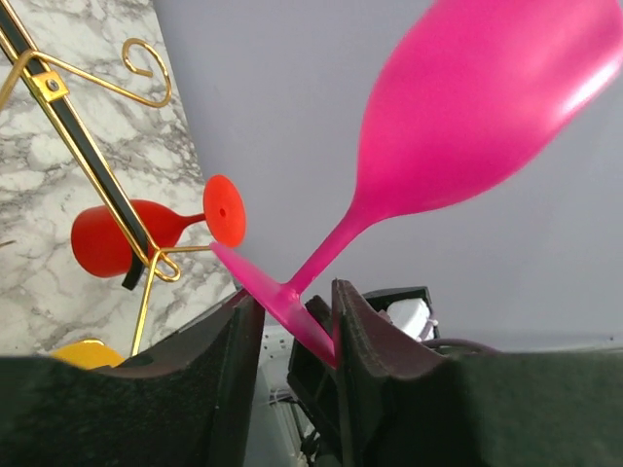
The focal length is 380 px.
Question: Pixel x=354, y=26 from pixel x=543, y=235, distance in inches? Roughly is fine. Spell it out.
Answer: Twenty-three inches.

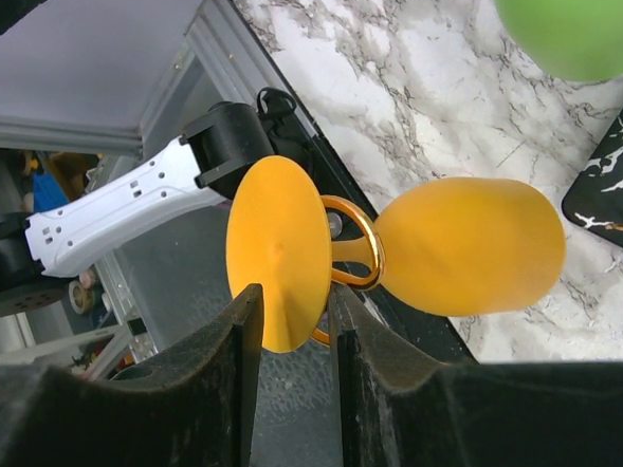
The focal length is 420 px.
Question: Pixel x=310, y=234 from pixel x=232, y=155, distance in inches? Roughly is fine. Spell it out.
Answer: Ten inches.

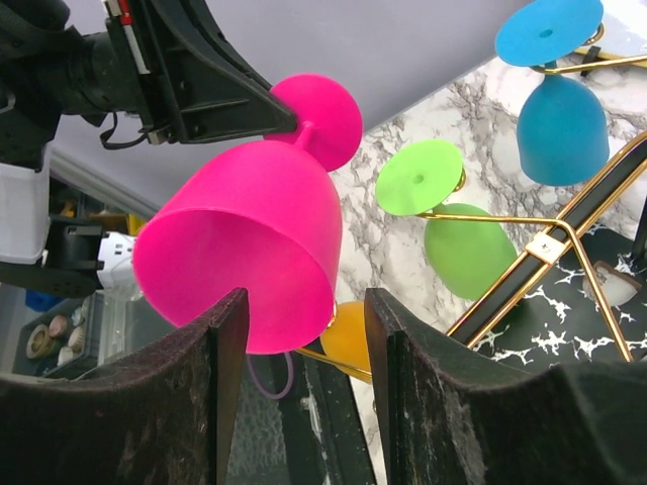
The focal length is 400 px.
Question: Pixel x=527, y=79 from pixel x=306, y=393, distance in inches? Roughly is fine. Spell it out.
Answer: Twenty-four inches.

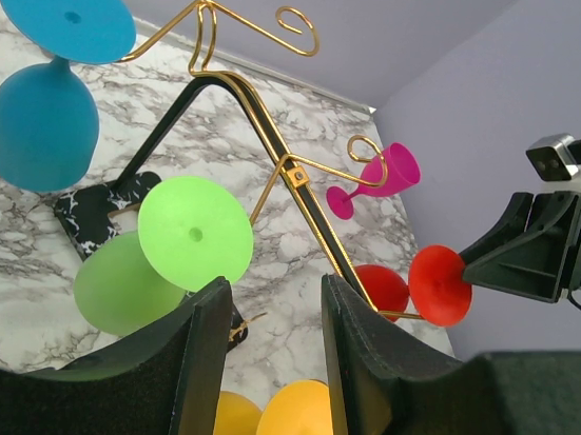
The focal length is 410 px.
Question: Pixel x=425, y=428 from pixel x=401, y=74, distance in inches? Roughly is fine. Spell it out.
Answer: Forty-two inches.

